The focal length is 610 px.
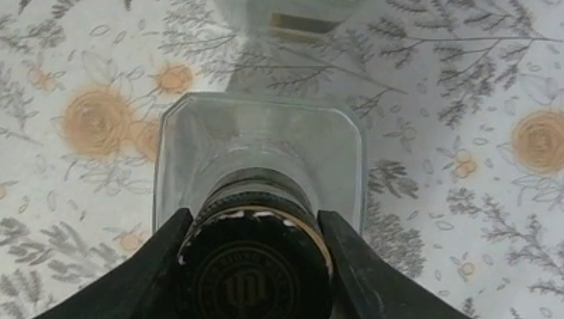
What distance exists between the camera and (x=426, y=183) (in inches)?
15.25

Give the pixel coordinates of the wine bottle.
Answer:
(256,155)

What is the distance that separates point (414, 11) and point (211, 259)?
302 mm

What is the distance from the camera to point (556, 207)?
39.1 centimetres

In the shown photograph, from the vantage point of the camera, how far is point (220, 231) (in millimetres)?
111

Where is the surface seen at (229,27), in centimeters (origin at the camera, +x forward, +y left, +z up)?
(37.3, 3.2, 8.2)

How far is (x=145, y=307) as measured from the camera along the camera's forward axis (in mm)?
87

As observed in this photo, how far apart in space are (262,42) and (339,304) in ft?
0.929

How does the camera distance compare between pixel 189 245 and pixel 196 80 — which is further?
pixel 196 80

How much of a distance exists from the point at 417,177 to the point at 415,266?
0.057 m

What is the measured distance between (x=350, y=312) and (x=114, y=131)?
307 mm

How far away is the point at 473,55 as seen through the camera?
1.248 ft

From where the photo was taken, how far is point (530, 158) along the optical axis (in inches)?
15.27

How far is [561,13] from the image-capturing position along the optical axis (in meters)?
0.380

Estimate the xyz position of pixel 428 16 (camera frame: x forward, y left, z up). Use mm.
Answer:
(377, -90, 89)

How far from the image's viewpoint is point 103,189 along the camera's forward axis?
1.249ft

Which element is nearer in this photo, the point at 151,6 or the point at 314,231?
the point at 314,231
